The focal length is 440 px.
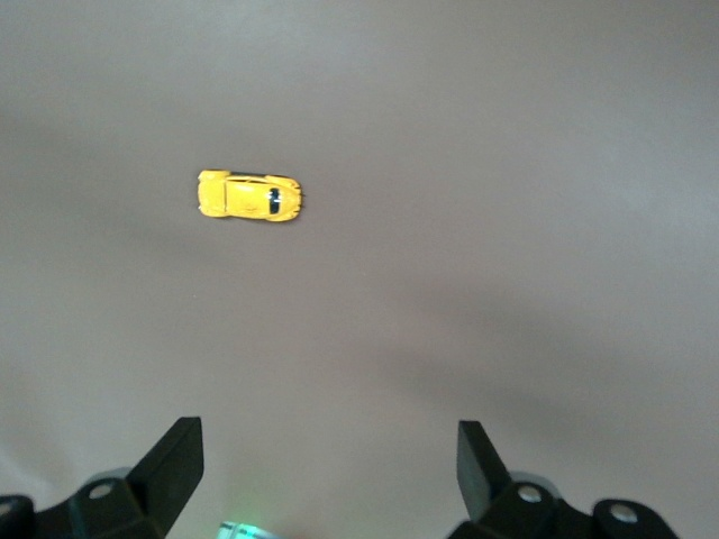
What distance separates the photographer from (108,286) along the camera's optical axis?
0.498m

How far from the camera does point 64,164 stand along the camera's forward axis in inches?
18.17

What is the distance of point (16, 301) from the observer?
1.674ft

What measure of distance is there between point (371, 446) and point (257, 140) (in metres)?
0.378

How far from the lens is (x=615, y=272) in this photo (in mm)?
453

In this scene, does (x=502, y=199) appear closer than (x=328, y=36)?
No

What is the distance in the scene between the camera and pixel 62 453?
0.567 m

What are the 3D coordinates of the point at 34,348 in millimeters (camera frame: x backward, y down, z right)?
(-526, 95, -401)

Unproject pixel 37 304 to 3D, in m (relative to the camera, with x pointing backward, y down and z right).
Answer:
(-0.510, 0.040, -0.385)

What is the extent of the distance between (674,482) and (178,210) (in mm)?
656

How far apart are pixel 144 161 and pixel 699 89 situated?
21.61 inches

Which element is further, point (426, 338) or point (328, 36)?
point (426, 338)

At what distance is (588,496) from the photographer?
0.528m

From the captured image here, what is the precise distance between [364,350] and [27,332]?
1.341ft

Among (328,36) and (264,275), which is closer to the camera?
(328,36)

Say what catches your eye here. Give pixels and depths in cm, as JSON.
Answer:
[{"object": "car", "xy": [249, 195], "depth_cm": 42.3}]

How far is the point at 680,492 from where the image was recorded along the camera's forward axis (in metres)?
0.518

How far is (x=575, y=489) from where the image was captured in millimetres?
527
